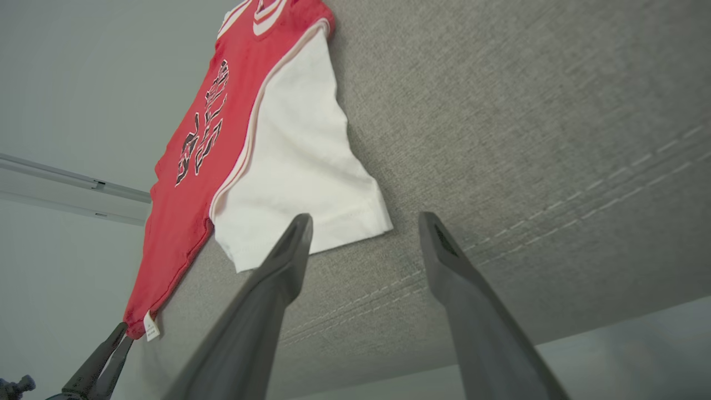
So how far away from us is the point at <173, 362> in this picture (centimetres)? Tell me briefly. 26.4 centimetres or so.
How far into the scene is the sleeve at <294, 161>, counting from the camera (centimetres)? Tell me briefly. Its depth is about 14.6 centimetres.
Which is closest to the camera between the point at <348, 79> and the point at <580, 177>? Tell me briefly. That's the point at <580, 177>.
